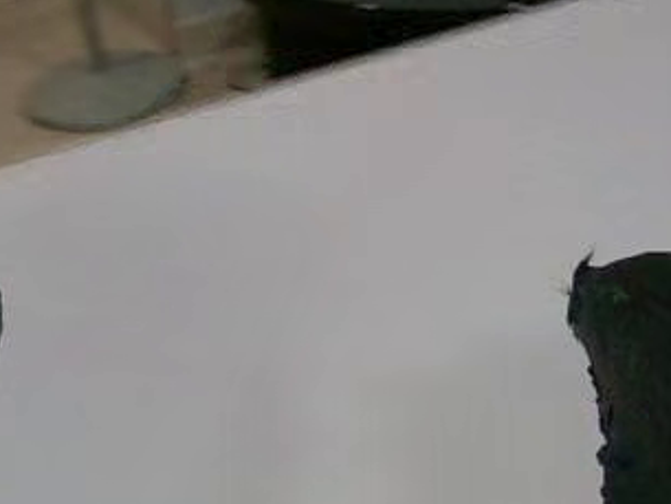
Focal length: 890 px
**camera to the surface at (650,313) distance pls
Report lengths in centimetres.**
About 8.9 centimetres

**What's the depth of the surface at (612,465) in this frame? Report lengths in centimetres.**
About 9.5 centimetres

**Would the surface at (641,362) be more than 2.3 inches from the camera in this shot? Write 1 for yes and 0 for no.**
1

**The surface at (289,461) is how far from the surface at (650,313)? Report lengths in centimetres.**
About 15.6 centimetres

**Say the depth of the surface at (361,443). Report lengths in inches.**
About 9.2 inches

